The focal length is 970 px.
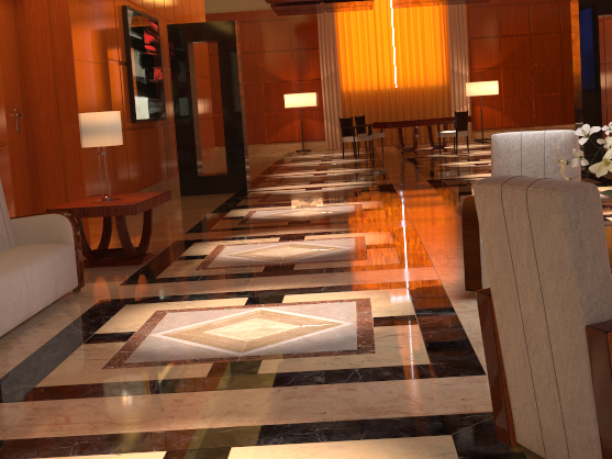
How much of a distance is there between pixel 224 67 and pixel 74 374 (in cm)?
980

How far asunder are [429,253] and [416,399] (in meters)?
3.73

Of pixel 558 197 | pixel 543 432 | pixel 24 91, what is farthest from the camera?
pixel 24 91

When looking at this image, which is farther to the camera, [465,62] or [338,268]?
[465,62]

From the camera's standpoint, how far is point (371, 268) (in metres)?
7.13

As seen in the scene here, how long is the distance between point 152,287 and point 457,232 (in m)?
3.01

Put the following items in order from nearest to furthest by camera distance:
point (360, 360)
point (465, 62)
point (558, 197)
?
point (558, 197)
point (360, 360)
point (465, 62)

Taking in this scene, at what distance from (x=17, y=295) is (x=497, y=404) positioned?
3298 mm

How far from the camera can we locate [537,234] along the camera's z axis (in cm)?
279

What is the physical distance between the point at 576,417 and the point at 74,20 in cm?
766

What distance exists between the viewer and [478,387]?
409 cm

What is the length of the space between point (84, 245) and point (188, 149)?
21.1ft

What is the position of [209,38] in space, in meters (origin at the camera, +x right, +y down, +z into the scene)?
(-1.39, -2.75, 14.02)

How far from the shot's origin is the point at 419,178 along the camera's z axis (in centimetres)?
1470

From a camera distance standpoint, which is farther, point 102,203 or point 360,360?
point 102,203

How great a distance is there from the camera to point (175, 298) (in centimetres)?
653

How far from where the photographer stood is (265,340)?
16.9 ft

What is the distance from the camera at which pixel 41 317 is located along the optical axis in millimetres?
6188

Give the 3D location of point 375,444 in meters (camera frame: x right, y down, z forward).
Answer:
(0.25, 0.77, 3.51)

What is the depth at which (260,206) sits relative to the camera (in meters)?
12.1

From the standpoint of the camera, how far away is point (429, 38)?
25.1 m

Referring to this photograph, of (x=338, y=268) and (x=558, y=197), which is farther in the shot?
(x=338, y=268)

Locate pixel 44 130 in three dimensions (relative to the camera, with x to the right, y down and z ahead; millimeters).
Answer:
(-2504, -955, 9398)
